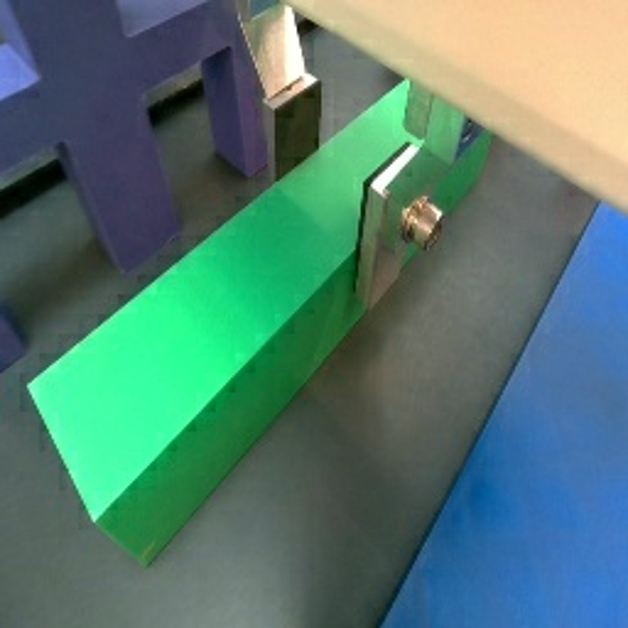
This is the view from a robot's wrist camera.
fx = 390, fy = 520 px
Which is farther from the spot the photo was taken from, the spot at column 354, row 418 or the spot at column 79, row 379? the spot at column 354, row 418
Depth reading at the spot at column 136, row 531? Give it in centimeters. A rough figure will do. 10 centimetres
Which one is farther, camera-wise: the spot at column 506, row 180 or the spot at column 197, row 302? the spot at column 506, row 180
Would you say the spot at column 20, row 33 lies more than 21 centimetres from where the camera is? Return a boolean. false
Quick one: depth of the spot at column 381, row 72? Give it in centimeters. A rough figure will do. 25 centimetres
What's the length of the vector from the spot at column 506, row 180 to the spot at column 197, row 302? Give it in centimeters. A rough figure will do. 17 centimetres
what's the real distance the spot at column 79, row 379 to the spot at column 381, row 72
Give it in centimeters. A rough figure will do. 23 centimetres
